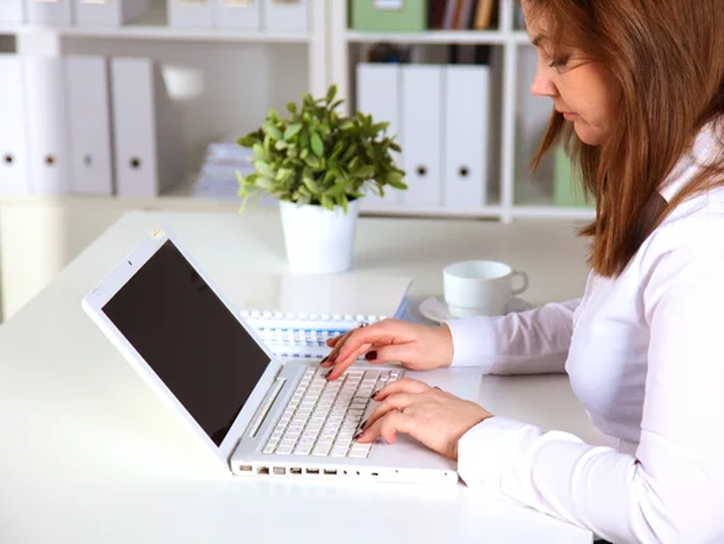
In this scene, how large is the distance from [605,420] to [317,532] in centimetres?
37

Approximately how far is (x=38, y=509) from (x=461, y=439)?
42 cm

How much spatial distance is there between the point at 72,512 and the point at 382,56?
206cm

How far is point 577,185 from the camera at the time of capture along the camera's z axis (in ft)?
5.28

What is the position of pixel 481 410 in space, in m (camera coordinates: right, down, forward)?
(0.13, 0.14, 1.21)

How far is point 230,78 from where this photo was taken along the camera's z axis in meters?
3.31

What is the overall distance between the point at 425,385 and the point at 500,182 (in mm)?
1873

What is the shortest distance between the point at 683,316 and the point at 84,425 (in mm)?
680

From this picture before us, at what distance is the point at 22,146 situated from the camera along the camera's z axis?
3016 millimetres

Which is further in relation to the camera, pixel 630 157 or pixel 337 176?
pixel 337 176

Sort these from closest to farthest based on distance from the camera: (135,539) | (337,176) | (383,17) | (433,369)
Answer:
(135,539) < (433,369) < (337,176) < (383,17)

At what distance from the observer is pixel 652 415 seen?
3.44 ft

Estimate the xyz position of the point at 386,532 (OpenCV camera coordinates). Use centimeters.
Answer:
(2, 24, 106)

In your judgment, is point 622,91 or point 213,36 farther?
point 213,36

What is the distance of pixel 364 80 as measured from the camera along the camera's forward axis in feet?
9.30

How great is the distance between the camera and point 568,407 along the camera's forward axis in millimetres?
1358

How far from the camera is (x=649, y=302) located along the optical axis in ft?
3.58

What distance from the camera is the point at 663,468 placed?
3.39 feet

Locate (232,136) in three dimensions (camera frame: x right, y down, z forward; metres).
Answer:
(-0.37, -0.39, 3.33)

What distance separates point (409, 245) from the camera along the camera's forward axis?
1953 millimetres

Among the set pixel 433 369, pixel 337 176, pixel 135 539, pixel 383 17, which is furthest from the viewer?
pixel 383 17

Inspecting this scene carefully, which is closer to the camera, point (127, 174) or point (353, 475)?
point (353, 475)

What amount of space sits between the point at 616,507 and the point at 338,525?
0.84 ft
